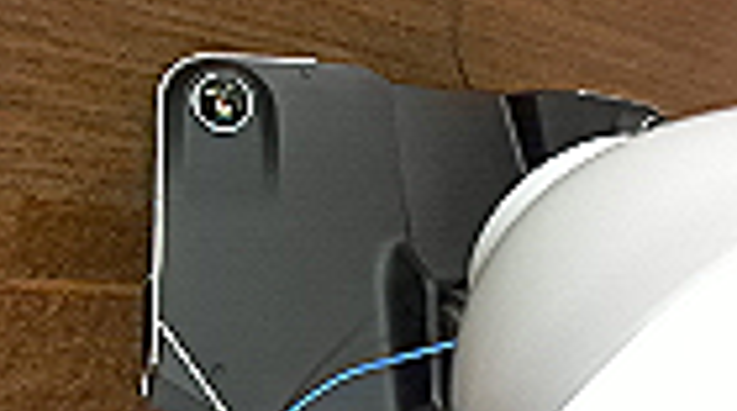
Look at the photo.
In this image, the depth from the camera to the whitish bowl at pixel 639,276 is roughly 4.8 in.
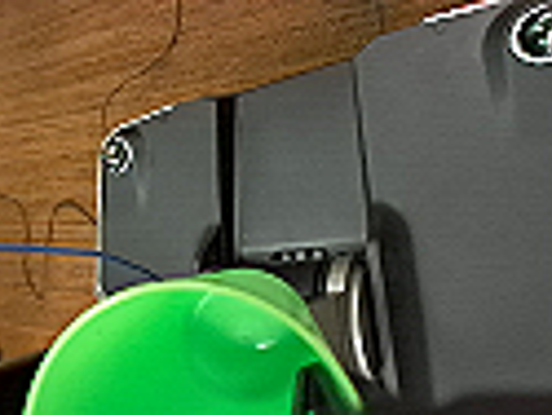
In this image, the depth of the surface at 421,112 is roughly 16.0 in.
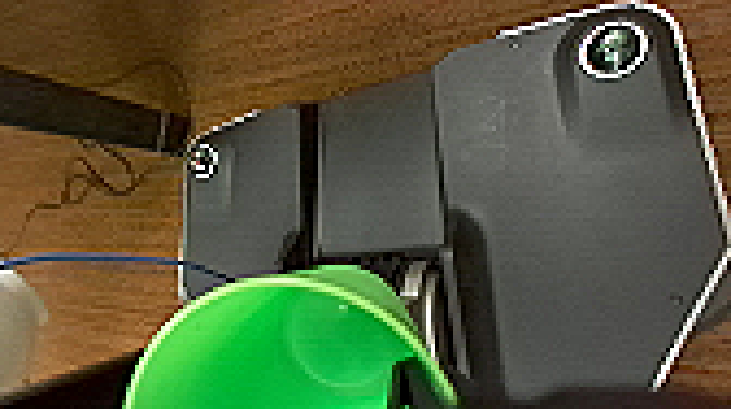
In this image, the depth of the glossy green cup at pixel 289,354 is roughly 6.8 in.
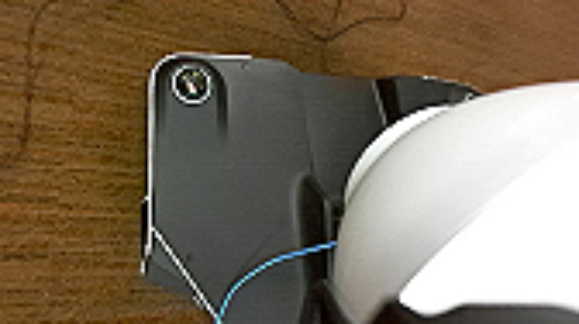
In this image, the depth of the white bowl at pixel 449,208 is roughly 5.0 in.
